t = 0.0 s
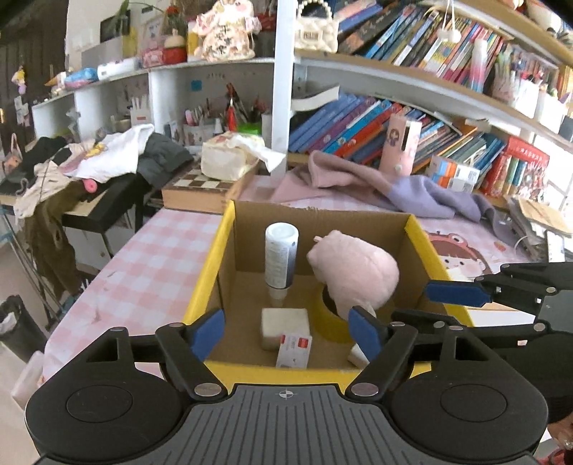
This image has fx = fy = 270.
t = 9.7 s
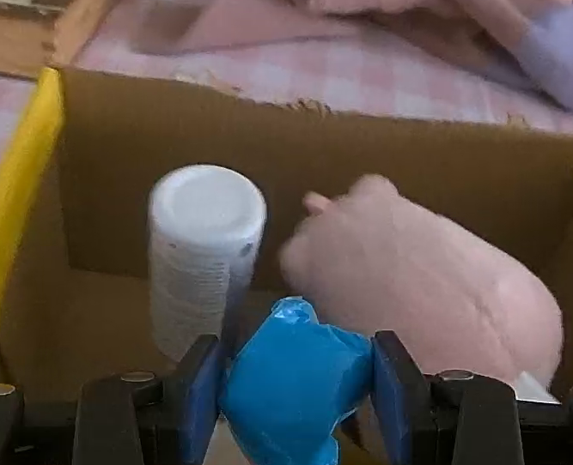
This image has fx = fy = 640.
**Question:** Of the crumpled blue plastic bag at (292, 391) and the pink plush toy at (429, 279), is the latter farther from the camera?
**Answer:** yep

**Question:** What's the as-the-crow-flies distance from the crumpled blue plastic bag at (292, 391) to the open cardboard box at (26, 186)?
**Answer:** Straight line: 11.7 cm.

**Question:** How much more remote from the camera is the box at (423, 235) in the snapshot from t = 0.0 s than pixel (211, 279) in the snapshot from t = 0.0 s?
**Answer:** 5.8 cm, approximately.

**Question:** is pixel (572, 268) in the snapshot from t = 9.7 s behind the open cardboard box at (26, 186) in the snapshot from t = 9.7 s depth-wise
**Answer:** yep

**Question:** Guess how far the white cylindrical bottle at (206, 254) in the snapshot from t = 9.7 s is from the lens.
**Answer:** The depth is 17.9 cm.

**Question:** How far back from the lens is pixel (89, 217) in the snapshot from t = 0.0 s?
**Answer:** Close to 46.7 cm.

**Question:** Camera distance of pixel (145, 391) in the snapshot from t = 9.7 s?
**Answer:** Close to 10.0 cm.

